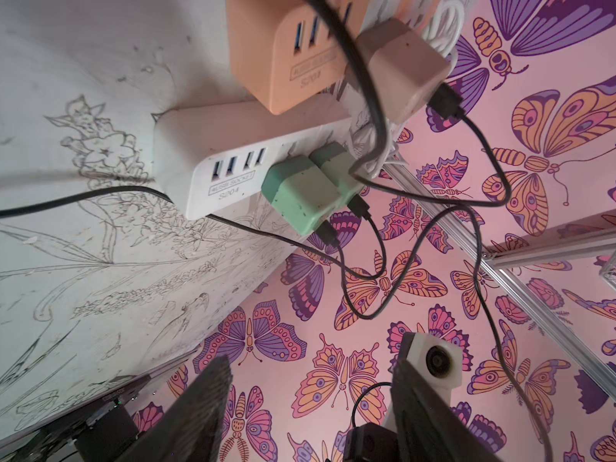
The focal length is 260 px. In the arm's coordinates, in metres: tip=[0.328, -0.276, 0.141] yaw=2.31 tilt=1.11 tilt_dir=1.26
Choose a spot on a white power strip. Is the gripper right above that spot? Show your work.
White power strip: pixel (203, 160)
Going straight down, the gripper lands at: (109, 135)
Error right in the image: about 0.022 m
Error up in the image: about -0.011 m
Image right, in the arm's axes = (cos(yaw), sin(yaw)) = (cos(2.31), sin(2.31)) = (-0.674, 0.739)
Image up, in the arm's axes = (-sin(yaw), cos(yaw)) = (-0.739, -0.674)
Move = error right * image right + error up * image up = 0.022 * (-0.674, 0.739) + (-0.011) * (-0.739, -0.674) = (-0.007, 0.024) m
Target = tip + move = (0.328, -0.276) + (-0.007, 0.024) = (0.321, -0.252) m
Distance to move = sqrt((-0.007)^2 + 0.024^2) = 0.025 m
Lined up (within 0.02 m)? 0.025 >= 0.02, so no
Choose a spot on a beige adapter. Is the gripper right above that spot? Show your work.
Beige adapter: pixel (399, 68)
Going straight down, the gripper lands at: (109, 135)
Error right in the image: about 0.128 m
Error up in the image: about -0.014 m, ignoring height (the point only appears above the landing spot because of the viewpoint)
Image right, in the arm's axes = (cos(yaw), sin(yaw)) = (cos(2.31), sin(2.31)) = (-0.674, 0.739)
Image up, in the arm's axes = (-sin(yaw), cos(yaw)) = (-0.739, -0.674)
Move = error right * image right + error up * image up = 0.128 * (-0.674, 0.739) + (-0.014) * (-0.739, -0.674) = (-0.076, 0.104) m
Target = tip + move = (0.328, -0.276) + (-0.076, 0.104) = (0.252, -0.172) m
Distance to move = sqrt((-0.076)^2 + 0.104^2) = 0.129 m
Lined up (within 0.02 m)? 0.129 >= 0.02, so no
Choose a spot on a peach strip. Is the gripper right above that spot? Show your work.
Peach strip: pixel (275, 60)
Going straight down, the gripper lands at: (109, 135)
Error right in the image: about 0.072 m
Error up in the image: about 0.009 m
Image right, in the arm's axes = (cos(yaw), sin(yaw)) = (cos(2.31), sin(2.31)) = (-0.674, 0.739)
Image up, in the arm's axes = (-sin(yaw), cos(yaw)) = (-0.739, -0.674)
Move = error right * image right + error up * image up = 0.072 * (-0.674, 0.739) + 0.009 * (-0.739, -0.674) = (-0.055, 0.047) m
Target = tip + move = (0.328, -0.276) + (-0.055, 0.047) = (0.273, -0.229) m
Distance to move = sqrt((-0.055)^2 + 0.047^2) = 0.072 m
Lined up (within 0.02 m)? 0.072 >= 0.02, so no
